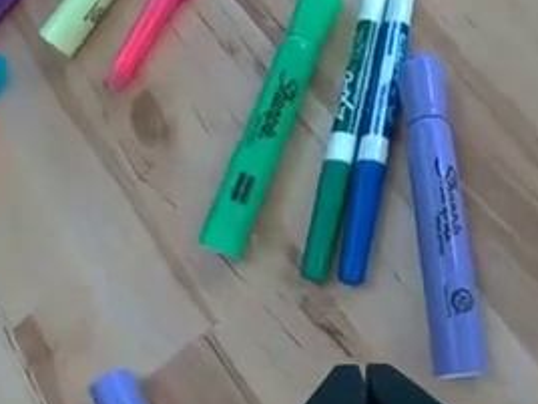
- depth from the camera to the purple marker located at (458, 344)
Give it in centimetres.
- It's 21.4 centimetres away.
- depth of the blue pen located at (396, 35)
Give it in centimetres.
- It's 25.2 centimetres away.
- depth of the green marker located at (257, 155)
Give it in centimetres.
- It's 25.6 centimetres away.
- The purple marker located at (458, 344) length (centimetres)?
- close to 11.9 centimetres
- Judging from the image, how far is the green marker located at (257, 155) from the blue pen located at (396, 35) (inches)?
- Straight line: 2.8 inches.
